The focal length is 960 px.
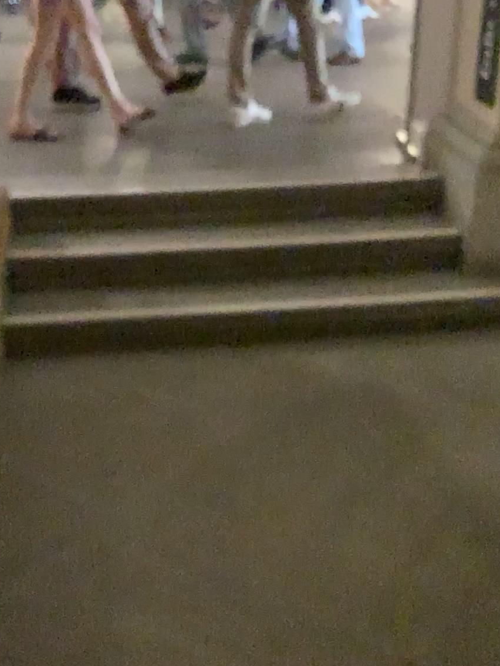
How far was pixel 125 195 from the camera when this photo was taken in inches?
156

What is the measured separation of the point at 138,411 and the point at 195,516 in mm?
630

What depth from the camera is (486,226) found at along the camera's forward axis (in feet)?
12.4

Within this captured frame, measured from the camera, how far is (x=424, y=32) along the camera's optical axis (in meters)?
4.10

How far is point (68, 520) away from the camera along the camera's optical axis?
100 inches

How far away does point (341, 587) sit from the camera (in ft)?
7.53

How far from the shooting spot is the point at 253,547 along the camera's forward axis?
244cm

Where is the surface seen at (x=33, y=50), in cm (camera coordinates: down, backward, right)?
(-136, -465, -105)

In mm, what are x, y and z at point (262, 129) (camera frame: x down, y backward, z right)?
(-1040, -4946, 61)

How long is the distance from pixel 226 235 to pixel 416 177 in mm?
887

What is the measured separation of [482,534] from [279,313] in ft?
4.55

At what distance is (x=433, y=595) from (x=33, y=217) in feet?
7.70

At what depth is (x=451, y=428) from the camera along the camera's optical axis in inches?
118

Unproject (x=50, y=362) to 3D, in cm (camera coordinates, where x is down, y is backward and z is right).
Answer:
(11, -342, -72)

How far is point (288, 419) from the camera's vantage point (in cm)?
305

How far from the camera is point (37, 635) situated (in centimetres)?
214
